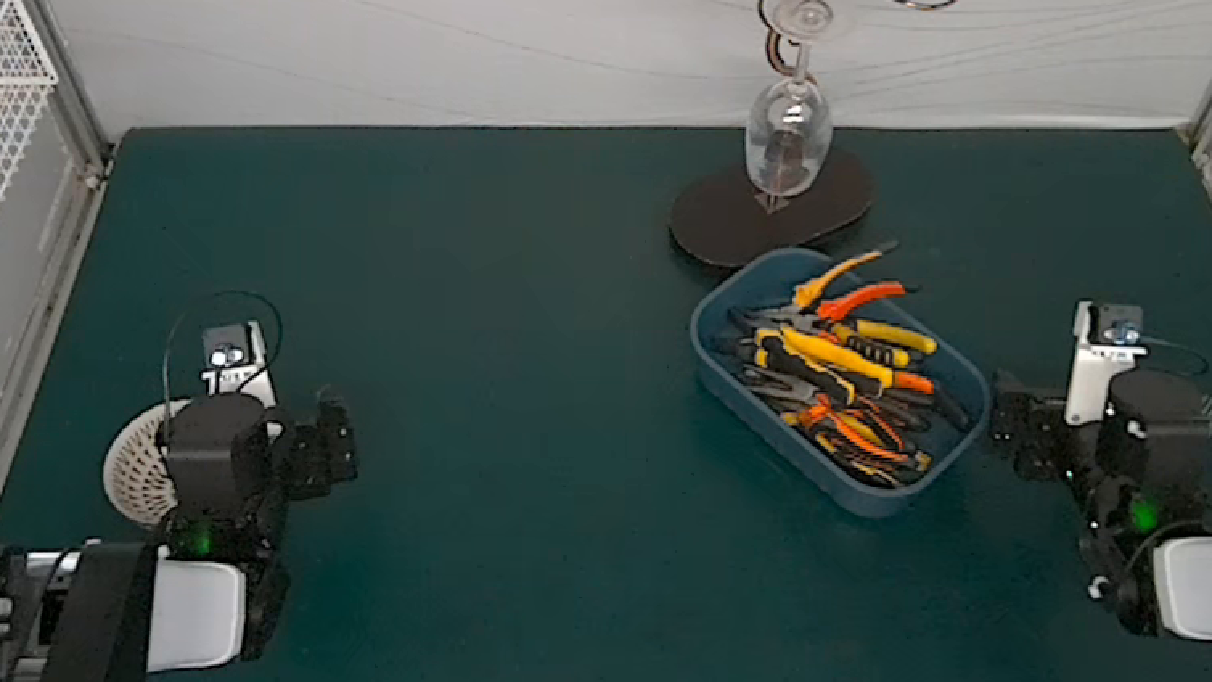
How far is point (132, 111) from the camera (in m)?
1.25
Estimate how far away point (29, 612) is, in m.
0.53
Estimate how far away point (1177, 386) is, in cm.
77.6
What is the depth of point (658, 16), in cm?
115.8
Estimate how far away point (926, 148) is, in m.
1.24
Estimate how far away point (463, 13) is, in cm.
113.9
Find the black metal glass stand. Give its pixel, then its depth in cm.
(720, 227), 115.2 cm
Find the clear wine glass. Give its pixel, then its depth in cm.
(786, 132), 100.9 cm
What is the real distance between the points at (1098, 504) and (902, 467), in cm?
18.9
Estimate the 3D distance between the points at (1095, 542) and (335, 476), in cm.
54.5
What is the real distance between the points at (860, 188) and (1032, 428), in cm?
37.5
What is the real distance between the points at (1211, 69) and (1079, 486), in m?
0.62
